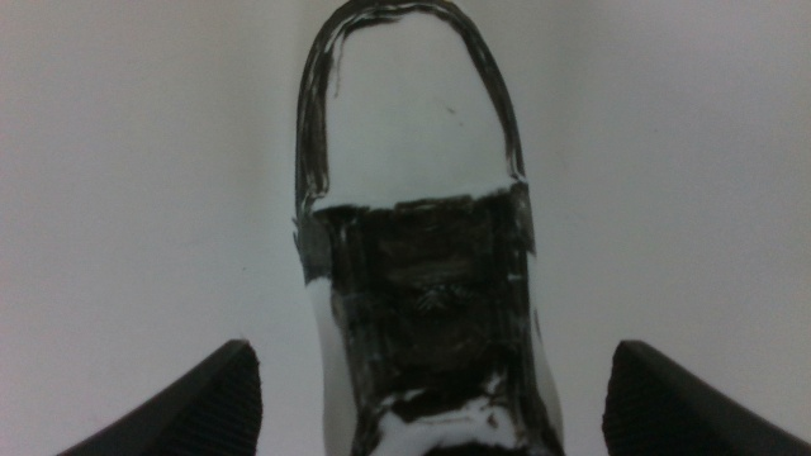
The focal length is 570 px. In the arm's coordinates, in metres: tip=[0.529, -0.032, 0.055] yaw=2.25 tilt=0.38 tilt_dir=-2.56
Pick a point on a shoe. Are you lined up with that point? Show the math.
Shoe: pixel (425, 241)
Where the gripper would land: (437, 379)
Error right in the picture ≈ -0.004 m
Error up in the picture ≈ 0.028 m
Picture right, in the arm's axes = (cos(yaw), sin(yaw)) = (cos(2.25), sin(2.25)) = (-0.628, 0.778)
Picture up, in the arm's axes = (-sin(yaw), cos(yaw)) = (-0.778, -0.628)
Move = error right × picture right + error up × picture up = -0.004 × (-0.628, 0.778) + 0.028 × (-0.778, -0.628) = (-0.019, -0.021) m
New position = tip + move = (0.529, -0.032) + (-0.019, -0.021) = (0.510, -0.053) m
Distance to move = √((-0.019)² + (-0.021)²) = 0.028 m
Lined up (within 0.02 m)? 0.028 ≥ 0.02, so no
